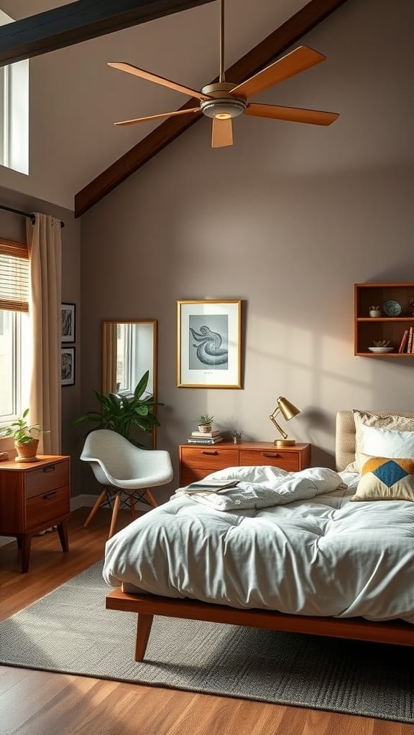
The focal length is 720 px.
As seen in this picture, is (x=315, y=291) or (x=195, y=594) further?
(x=315, y=291)

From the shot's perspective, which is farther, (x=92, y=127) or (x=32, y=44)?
(x=92, y=127)

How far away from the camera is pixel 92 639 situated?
11.6ft

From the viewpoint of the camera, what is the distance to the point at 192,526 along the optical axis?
10.7 ft

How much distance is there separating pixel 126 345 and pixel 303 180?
2.05 meters

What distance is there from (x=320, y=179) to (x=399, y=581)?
144 inches

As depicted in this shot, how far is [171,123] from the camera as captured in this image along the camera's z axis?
5.93 m

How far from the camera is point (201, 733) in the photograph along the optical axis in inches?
106

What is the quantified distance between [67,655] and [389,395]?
3.20 metres

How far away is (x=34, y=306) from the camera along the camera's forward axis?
17.7 ft

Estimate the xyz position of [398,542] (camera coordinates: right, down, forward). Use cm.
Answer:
(79, 73, 297)

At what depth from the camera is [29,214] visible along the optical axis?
5.42 m

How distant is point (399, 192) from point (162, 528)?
3.45 metres

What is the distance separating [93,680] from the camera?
3.11 metres

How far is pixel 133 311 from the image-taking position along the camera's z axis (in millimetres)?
6305

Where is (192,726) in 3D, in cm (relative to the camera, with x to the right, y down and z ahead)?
(-6, 136, 273)

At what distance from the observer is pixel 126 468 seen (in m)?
5.74

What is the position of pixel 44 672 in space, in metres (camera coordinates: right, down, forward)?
(-0.72, 1.35, 3.19)

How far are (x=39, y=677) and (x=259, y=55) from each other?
4.69 metres

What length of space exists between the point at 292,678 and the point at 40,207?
13.3 feet

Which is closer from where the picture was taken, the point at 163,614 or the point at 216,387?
the point at 163,614
